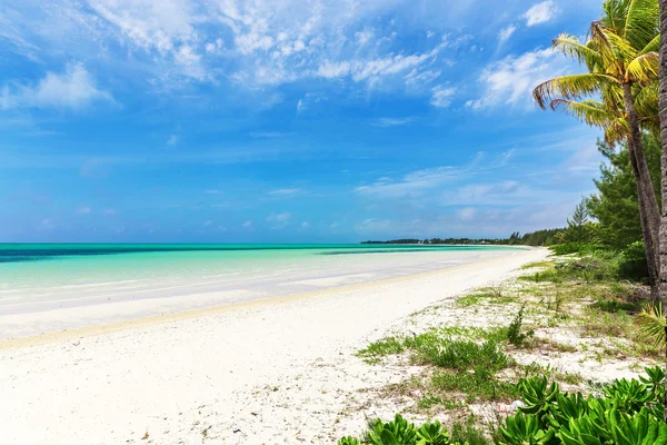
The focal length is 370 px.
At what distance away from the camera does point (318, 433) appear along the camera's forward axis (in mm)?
4152

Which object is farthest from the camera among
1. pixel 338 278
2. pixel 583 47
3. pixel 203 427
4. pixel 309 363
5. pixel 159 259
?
pixel 159 259

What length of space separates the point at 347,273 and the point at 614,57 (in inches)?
886

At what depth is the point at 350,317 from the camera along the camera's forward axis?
37.0 ft

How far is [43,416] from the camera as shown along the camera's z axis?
5016 mm

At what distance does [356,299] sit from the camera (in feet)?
49.9

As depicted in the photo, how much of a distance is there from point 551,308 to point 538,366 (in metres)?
5.84

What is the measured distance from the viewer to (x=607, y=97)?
443 inches

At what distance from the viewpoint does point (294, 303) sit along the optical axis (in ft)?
48.2

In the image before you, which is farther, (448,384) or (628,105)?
(628,105)

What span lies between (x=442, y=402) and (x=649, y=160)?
57.4 ft

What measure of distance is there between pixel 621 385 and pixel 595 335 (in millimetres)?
5828

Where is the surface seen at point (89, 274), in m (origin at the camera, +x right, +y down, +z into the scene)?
(-18.56, 3.93, 27.78)

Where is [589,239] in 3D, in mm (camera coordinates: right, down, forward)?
(28100, 1890, 40062)

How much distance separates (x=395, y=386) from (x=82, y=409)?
176 inches

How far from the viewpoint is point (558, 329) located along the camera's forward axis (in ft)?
27.3

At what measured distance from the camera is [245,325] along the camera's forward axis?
10.6m

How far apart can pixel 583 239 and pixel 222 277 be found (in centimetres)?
4312

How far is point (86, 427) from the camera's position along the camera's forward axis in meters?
4.64

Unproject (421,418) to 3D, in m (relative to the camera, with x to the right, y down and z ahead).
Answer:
(1.05, 2.32, 4.32)

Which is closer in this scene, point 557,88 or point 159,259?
point 557,88

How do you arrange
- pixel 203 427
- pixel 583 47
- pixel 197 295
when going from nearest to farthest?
pixel 203 427 < pixel 583 47 < pixel 197 295

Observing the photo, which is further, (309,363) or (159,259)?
(159,259)
